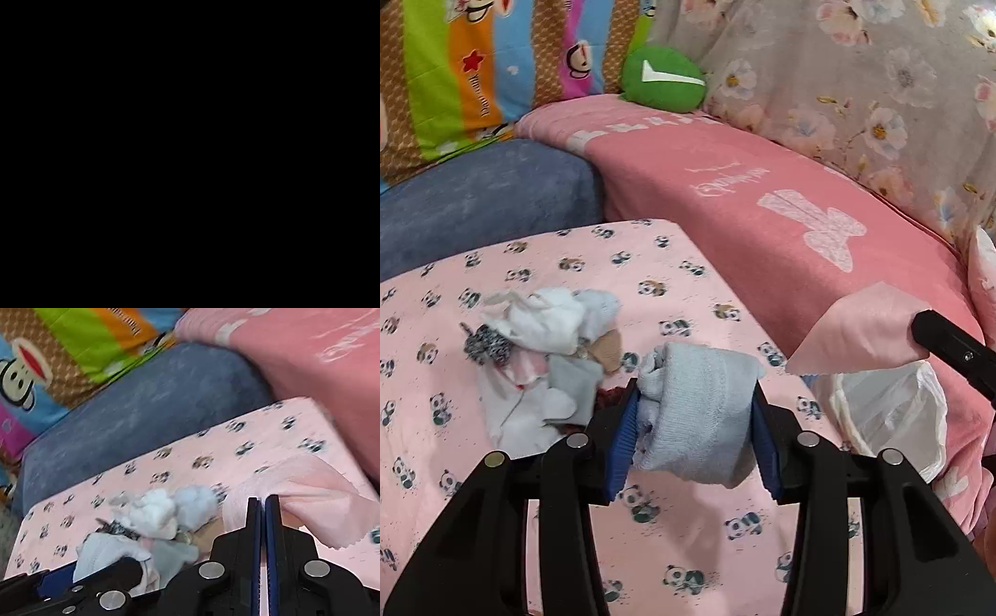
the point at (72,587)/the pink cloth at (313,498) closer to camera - The pink cloth at (313,498)
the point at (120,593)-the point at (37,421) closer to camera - The point at (120,593)
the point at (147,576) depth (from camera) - 189 mm
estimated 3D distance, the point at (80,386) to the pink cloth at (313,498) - 998 mm
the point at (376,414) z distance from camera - 409 mm
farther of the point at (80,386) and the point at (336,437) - The point at (80,386)
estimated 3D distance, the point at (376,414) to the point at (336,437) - 82 mm
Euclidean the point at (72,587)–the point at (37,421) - 950 mm
